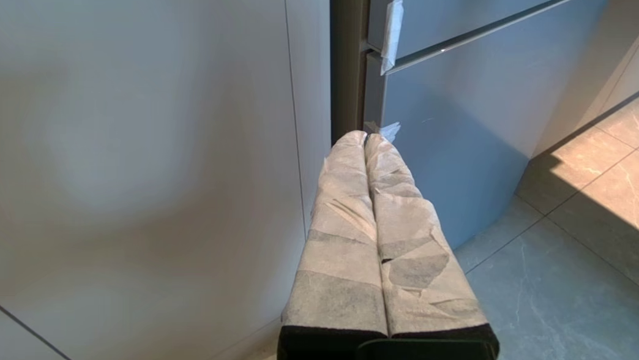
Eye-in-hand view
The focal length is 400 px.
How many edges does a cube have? A cube has twelve edges.
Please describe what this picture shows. The picture shows a gripper with two tape-wrapped fingers in front of a pale panel and a grey appliance with stacked doors, with a partly sunlit tiled floor on the right.
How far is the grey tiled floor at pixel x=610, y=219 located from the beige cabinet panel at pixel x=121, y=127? 61.2 inches
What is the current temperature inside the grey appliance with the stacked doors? The internal temperature of the appliance cannot be determined from a photo.
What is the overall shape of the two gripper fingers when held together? Long and tapered towards the tip
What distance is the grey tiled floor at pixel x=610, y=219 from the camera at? 54.0 inches
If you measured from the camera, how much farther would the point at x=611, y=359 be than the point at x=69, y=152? 24.1 inches
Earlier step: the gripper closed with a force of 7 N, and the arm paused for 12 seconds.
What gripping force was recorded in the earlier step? 7 N
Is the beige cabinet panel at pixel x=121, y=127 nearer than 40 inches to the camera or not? yes
